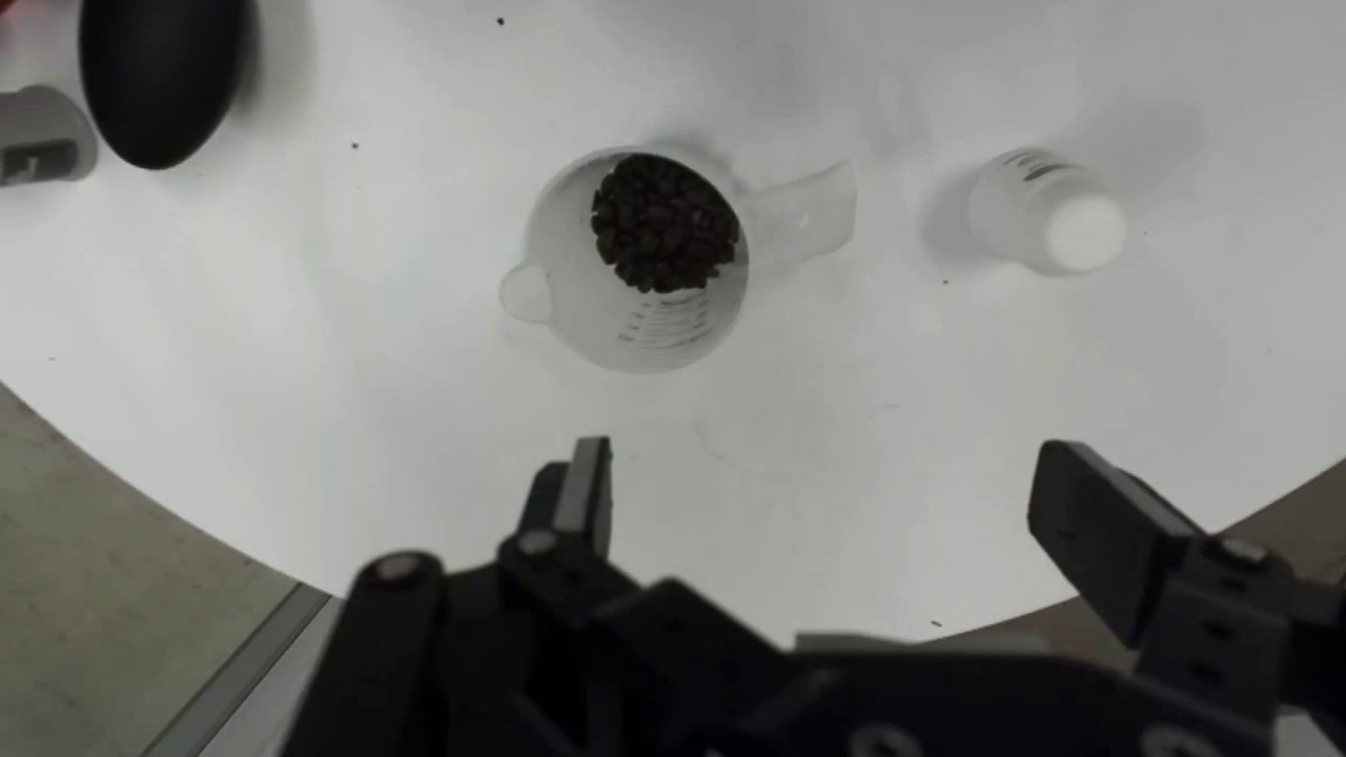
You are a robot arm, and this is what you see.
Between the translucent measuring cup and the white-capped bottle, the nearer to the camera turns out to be the white-capped bottle.
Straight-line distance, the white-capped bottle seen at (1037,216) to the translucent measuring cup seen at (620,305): 6.5 inches.
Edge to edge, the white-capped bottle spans 1.6 inches.
